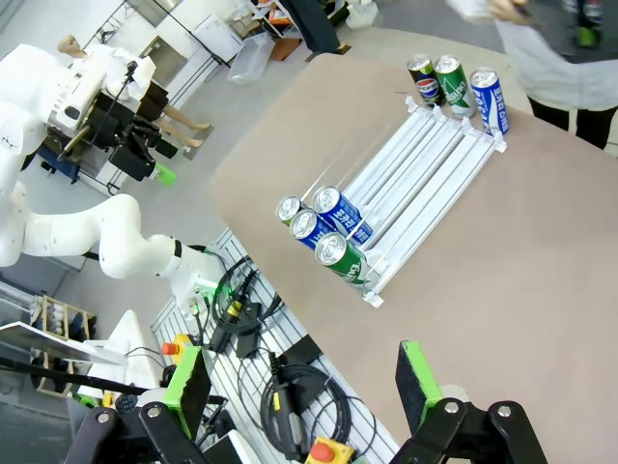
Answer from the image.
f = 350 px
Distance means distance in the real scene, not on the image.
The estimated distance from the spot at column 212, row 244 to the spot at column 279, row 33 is 298.4 cm.
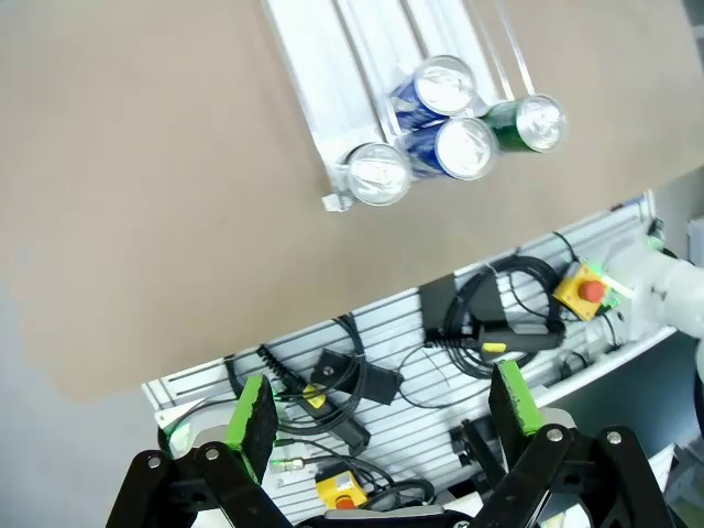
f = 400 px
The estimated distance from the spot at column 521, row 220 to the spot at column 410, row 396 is 37.7 cm.
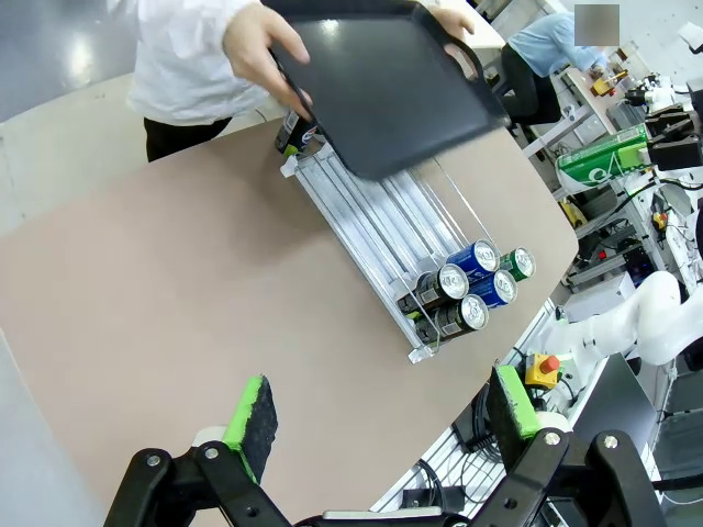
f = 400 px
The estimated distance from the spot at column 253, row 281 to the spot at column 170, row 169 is 21.1 cm.
